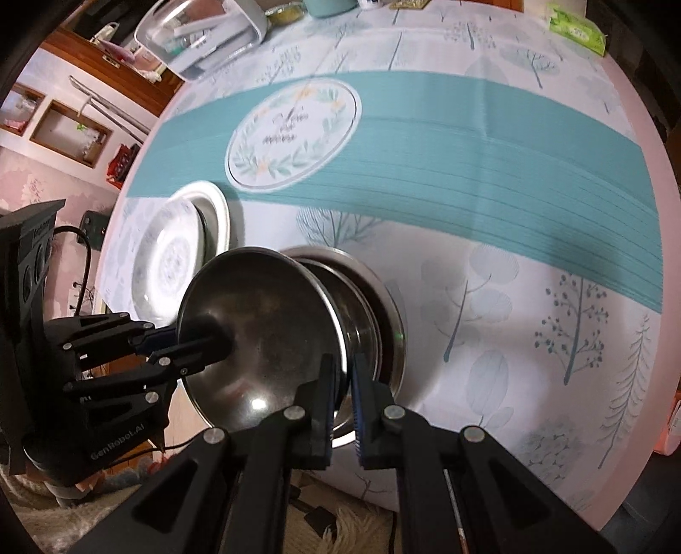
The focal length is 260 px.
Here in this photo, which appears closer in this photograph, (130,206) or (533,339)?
(533,339)

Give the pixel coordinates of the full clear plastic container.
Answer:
(203, 33)

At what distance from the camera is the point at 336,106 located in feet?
0.86

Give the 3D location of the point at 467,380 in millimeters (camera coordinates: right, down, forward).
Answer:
(100, 69, 181)

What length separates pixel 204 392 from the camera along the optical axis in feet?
0.46

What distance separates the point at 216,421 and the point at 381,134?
292 mm

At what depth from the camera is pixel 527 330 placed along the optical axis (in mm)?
169

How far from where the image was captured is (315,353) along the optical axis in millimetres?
139

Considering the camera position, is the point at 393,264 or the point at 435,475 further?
the point at 393,264

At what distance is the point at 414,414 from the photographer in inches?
3.06

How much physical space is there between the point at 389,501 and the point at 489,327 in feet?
0.60

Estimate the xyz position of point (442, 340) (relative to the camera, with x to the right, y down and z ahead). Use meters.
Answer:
(0.079, 0.037, 0.193)

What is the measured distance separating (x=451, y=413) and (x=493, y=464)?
0.472ft

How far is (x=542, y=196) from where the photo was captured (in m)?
0.17

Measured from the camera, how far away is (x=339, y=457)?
20.5 cm

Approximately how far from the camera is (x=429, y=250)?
0.675 ft

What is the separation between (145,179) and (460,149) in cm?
60.6

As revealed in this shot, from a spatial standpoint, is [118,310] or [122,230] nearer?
[118,310]
